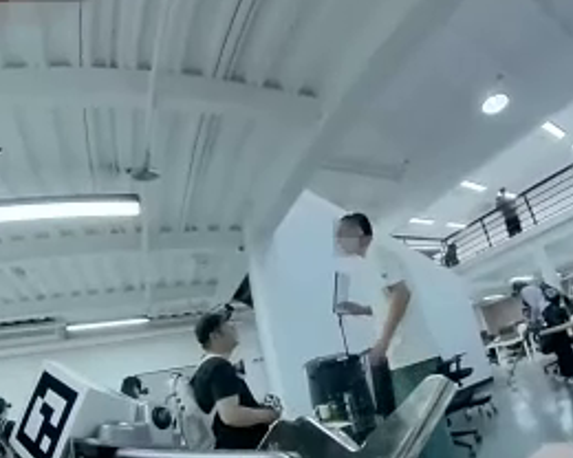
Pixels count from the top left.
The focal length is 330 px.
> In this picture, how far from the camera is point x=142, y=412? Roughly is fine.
About 0.22 metres.
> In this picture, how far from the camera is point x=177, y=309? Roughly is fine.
About 4.57 metres.
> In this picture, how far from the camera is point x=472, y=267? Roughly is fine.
About 4.69 metres.
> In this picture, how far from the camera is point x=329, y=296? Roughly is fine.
About 3.44 metres.
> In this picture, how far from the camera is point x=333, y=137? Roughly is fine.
About 2.29 metres.
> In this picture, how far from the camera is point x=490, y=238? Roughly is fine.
About 4.73 metres.
